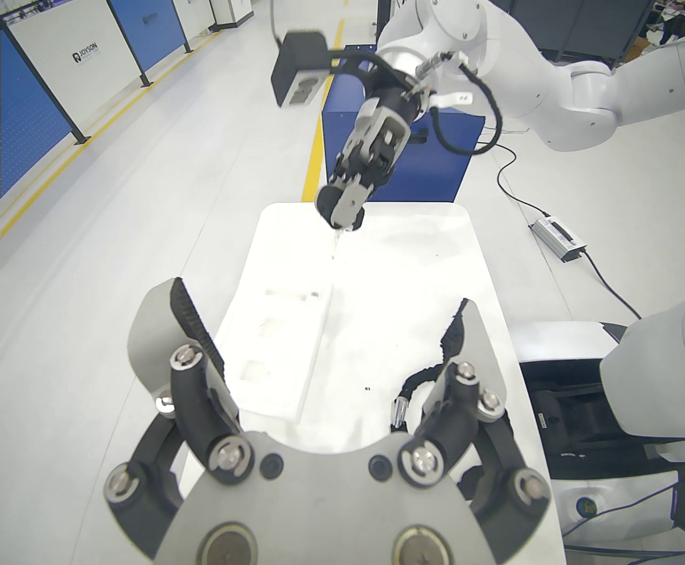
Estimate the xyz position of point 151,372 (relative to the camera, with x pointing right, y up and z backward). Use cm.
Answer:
(-5.6, -2.7, -7.9)

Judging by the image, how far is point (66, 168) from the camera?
87.51 inches

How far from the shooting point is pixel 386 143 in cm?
23.9

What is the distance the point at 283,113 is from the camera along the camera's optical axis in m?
2.396

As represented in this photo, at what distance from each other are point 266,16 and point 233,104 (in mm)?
4499

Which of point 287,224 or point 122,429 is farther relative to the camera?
point 122,429

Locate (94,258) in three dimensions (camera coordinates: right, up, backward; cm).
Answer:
(-147.8, 18.5, -155.3)

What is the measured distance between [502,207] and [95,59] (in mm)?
4233

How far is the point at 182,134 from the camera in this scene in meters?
2.343

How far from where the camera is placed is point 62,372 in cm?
116.5

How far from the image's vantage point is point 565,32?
2.618m

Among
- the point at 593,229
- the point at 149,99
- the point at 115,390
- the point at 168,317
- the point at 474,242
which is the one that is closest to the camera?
the point at 168,317

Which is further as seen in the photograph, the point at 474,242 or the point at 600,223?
the point at 600,223

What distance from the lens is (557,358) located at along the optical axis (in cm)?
69.5

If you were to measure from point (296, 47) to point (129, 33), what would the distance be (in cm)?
461.1

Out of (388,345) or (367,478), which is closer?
(367,478)

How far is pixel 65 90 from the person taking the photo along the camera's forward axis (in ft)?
7.329

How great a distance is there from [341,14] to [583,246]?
5594 mm

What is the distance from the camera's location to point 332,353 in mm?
514

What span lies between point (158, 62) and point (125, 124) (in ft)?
5.403

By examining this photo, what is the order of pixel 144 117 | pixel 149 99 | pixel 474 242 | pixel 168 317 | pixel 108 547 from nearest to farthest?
pixel 168 317 → pixel 474 242 → pixel 108 547 → pixel 144 117 → pixel 149 99

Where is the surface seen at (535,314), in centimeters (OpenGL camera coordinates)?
(97.6, -12.5, -116.0)

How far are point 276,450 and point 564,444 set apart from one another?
0.963 metres
